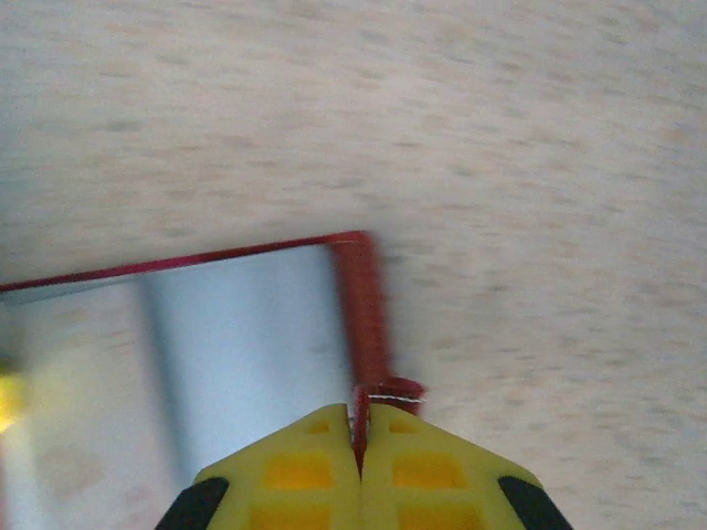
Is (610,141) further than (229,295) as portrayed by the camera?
No

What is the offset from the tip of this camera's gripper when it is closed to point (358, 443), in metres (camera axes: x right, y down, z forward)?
(-0.001, -0.005, -0.020)

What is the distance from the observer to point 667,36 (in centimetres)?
11.4

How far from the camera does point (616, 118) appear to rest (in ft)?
0.389

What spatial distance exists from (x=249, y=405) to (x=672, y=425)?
0.429 ft

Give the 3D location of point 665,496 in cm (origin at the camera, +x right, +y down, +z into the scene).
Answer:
(9.4, 6.8, 12.9)

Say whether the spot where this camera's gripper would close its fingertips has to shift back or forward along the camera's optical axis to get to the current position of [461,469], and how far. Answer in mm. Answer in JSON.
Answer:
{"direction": "back", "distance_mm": 27}

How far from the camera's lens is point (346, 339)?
0.137m

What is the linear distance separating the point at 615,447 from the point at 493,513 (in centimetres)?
9.9

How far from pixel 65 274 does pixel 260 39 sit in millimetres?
103

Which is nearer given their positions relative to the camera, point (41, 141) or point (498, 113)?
point (498, 113)

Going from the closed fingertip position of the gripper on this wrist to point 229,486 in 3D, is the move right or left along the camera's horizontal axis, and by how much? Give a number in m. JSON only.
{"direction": "left", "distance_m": 0.019}

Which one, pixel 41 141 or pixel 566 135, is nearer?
pixel 566 135

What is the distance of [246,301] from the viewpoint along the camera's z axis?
14.1 centimetres

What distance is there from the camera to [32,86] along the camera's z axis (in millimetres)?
142

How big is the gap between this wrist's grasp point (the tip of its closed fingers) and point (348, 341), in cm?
4.6

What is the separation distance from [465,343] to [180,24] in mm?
132

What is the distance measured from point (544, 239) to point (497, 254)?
0.014m

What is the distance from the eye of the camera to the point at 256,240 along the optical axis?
0.138 m

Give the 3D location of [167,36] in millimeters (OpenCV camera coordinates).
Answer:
(-59, -73, 134)

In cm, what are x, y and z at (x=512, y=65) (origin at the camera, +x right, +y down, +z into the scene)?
(4.4, -5.7, 12.1)

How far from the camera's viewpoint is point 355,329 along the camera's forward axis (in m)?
0.137

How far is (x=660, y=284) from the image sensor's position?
0.401ft

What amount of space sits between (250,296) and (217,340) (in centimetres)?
1.9

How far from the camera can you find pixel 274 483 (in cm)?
7.0
